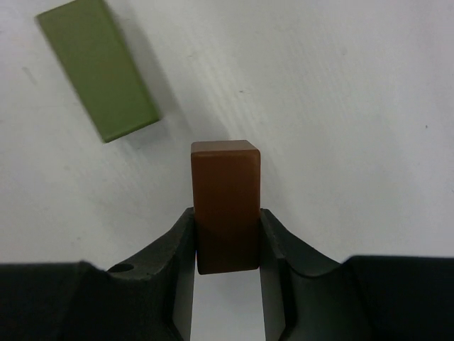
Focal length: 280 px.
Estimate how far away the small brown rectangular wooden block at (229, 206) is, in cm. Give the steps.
True size ≈ 2.8 cm
Opposite edges: (194, 208), (259, 206)
Size in pixels = √((259 − 194)² + (208 − 206)²) = 65 px
Distance from the camera = focal length × true size ÷ size in pixels = 280 × 2.8 ÷ 65 = 12.1 cm
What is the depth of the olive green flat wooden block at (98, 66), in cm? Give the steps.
True size ≈ 3.0 cm
Opposite edges: (69, 82), (130, 51)
Size in pixels = √((130 − 69)² + (82 − 51)²) = 68 px
Distance from the camera = focal length × true size ÷ size in pixels = 280 × 3.0 ÷ 68 = 12.4 cm
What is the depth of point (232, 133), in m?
0.168
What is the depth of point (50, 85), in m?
0.148
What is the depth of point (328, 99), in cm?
17.1
